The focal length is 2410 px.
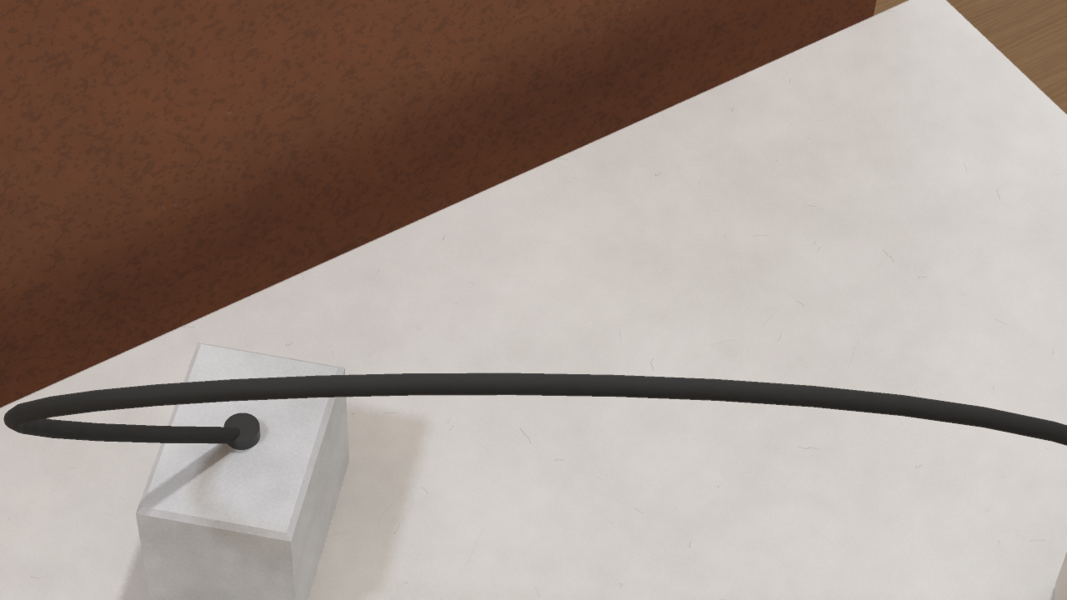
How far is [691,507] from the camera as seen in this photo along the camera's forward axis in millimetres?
922

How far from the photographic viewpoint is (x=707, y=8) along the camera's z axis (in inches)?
43.55

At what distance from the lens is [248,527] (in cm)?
83.6

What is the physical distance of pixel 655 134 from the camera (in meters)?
1.048

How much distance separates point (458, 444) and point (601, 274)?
105 millimetres

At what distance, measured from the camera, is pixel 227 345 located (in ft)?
3.169

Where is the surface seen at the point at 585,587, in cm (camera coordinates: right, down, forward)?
(1.9, 10.8, 89.8)

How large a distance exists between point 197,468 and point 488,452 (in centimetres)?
13.2

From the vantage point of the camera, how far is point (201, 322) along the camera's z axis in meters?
0.973

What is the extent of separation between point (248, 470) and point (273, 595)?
48mm

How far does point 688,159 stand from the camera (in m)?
1.039

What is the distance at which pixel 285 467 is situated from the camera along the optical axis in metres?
0.853

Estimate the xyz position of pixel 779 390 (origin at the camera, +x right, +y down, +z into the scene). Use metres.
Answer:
(0.067, 0.025, 0.656)

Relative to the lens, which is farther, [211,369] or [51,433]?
[211,369]

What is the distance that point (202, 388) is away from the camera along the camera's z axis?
646 millimetres

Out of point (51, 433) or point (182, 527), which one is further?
point (182, 527)

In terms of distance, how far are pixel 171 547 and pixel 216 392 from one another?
222mm

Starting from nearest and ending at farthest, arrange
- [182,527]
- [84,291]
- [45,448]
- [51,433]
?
1. [51,433]
2. [182,527]
3. [45,448]
4. [84,291]

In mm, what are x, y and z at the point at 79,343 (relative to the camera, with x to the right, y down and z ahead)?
(-192, 19, 1019)

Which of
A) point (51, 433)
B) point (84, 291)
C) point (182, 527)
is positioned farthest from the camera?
point (84, 291)

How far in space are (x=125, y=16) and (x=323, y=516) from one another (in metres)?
0.201

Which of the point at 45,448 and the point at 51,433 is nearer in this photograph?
the point at 51,433

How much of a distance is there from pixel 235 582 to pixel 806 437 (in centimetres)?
23.5
